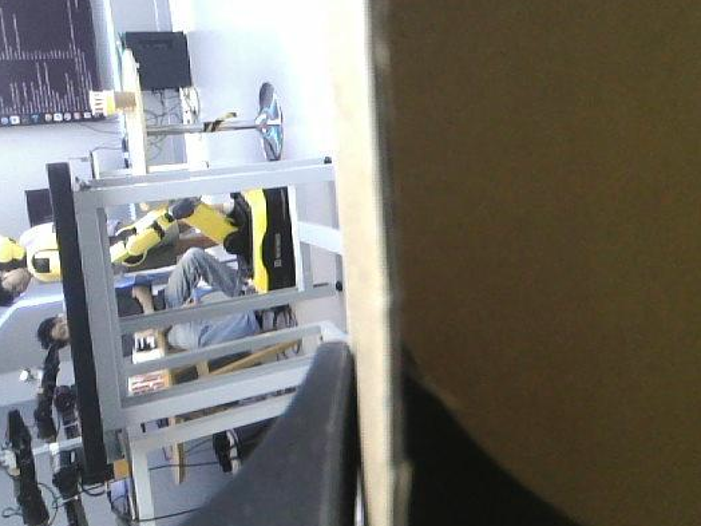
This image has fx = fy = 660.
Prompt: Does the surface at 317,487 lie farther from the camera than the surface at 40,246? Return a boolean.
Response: False

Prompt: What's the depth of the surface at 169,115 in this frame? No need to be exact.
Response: 16 ft from the camera.

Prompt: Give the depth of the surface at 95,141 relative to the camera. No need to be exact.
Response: Its depth is about 16 ft.

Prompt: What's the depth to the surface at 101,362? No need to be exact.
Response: Roughly 6 ft.

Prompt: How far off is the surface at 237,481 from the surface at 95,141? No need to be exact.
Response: roughly 17 ft

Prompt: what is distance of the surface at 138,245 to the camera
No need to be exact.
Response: Depth: 11 ft.

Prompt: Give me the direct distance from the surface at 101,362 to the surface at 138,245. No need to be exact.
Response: I get 6 ft.

